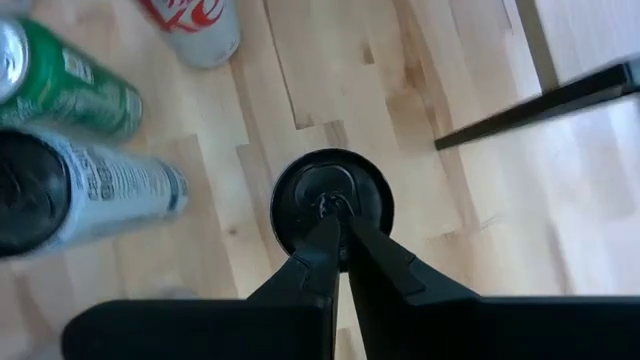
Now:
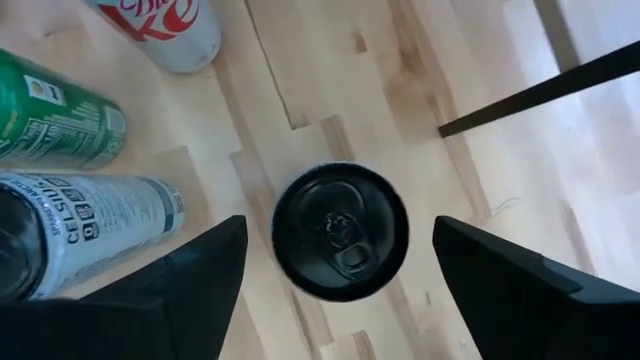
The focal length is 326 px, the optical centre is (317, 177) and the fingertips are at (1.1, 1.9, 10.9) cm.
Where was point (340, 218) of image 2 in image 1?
[333, 198]
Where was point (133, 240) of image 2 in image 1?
[141, 210]
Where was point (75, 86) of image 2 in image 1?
[102, 68]
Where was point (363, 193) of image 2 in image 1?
[356, 178]
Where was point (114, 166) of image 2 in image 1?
[127, 147]
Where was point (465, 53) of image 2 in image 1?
[465, 73]
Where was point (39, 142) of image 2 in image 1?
[67, 114]
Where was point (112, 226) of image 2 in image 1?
[125, 193]
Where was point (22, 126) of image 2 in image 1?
[54, 97]
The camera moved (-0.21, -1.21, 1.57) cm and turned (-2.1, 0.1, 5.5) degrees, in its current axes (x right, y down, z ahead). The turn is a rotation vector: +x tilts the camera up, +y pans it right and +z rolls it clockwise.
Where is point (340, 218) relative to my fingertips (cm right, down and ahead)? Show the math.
Same point in image 1: (333, 198)
Lens distortion: small
Corrected for the turn = (333, 198) rotated by (2.1, -0.1, -5.5) degrees = (334, 184)
Shift in y = 184 - 218 = -34 px
Pixels from centre = 184 - 177 = 7 px
Depth = (focal length * move down - pixels from centre * move ahead) / shift = (326 * (-1.21) - 7 * 1.57) / (-34) = (-394.46 - 10.99) / (-34) = -405.45 / (-34) = 11.9 cm
Right of the camera = (x - centre x) * depth / focal length = (340 - 317) * 11.9 / 326 = 0.8 cm
Down from the camera = (y - centre y) * depth / focal length = (218 - 177) * 11.9 / 326 = 1.5 cm
From the fingertips = (right, down, depth) - fingertips = (0.8, 1.5, 11.9) - (1.1, 1.9, 10.9) = (-0.3, -0.4, 1.0) cm
Between the fingers? maybe
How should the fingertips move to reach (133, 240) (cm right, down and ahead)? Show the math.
Same point in image 1: (141, 210)
Lens distortion: small
Corrected for the turn = (141, 210) rotated by (2.1, -0.1, -5.5) degrees = (144, 215)
Shift in y = 215 - 240 = -25 px
Pixels from centre = 215 - 177 = 38 px
Depth = (focal length * move down - pixels from centre * move ahead) / shift = (326 * (-1.21) - 38 * 1.57) / (-25) = (-394.46 - 59.66) / (-25) = -454.12 / (-25) = 18.2 cm
Right of the camera: about -10.4 cm
Down from the camera: about 3.6 cm
From the fingertips = (right, down, depth) - fingertips = (-10.4, 3.6, 18.2) - (1.1, 1.9, 10.9) = (-11.5, 1.7, 7.3) cm
Between the fingers? no
